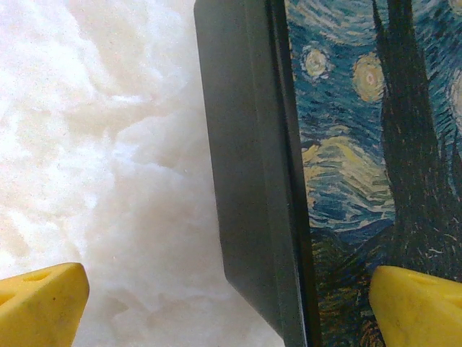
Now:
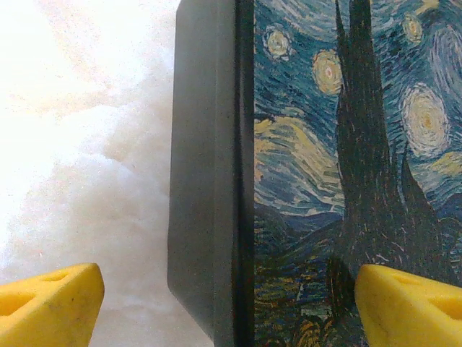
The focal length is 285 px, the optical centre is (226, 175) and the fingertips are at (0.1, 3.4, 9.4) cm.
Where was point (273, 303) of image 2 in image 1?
[336, 312]
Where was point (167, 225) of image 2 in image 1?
[217, 222]
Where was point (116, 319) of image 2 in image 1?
[182, 308]
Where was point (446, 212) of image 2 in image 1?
out of view
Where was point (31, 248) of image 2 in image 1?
[106, 253]
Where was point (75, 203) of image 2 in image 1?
[137, 211]
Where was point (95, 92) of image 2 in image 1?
[142, 104]
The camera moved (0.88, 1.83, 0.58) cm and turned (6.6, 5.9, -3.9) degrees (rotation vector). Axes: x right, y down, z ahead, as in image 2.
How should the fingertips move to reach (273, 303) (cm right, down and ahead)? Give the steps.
Match in image 1: (336, 312)
Lens distortion: small
Without the rotation = (336, 312) rotated by (-6.6, -5.9, 3.9) degrees = (299, 356)
Shift in y = 356 − 303 = 53 px
Pixels from centre = 356 − 175 = 181 px
Depth = (focal length × move down − pixels from centre × move ahead) ÷ shift = (285 × 1.83 − 181 × 0.58) ÷ 53 = (521.55 − 104.98) ÷ 53 = 416.57 ÷ 53 = 7.9 cm
Right of the camera = (x − centre x) × depth ÷ focal length = (273 − 226) × 7.9 ÷ 285 = 1.3 cm
Down from the camera = (y − centre y) × depth ÷ focal length = (303 − 175) × 7.9 ÷ 285 = 3.5 cm
From the fingertips = (right, down, depth) − fingertips = (1.3, 3.5, 7.9) − (0.1, 3.4, 9.4) = (1.2, 0.1, -1.5) cm
Between the fingers? yes
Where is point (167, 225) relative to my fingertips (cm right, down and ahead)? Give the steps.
Match in image 1: (217, 222)
Lens distortion: small
Without the rotation = (217, 222) rotated by (-6.6, -5.9, 3.9) degrees = (182, 255)
Shift in y = 255 − 225 = 30 px
Pixels from centre = 255 − 175 = 80 px
Depth = (focal length × move down − pixels from centre × move ahead) ÷ shift = (285 × 1.83 − 80 × 0.58) ÷ 30 = (521.55 − 46.4) ÷ 30 = 475.15 ÷ 30 = 15.8 cm
Right of the camera = (x − centre x) × depth ÷ focal length = (167 − 226) × 15.8 ÷ 285 = -3.3 cm
Down from the camera = (y − centre y) × depth ÷ focal length = (225 − 175) × 15.8 ÷ 285 = 2.8 cm
From the fingertips = (right, down, depth) − fingertips = (-3.3, 2.8, 15.8) − (0.1, 3.4, 9.4) = (-3.4, -0.6, 6.4) cm
Between the fingers? no
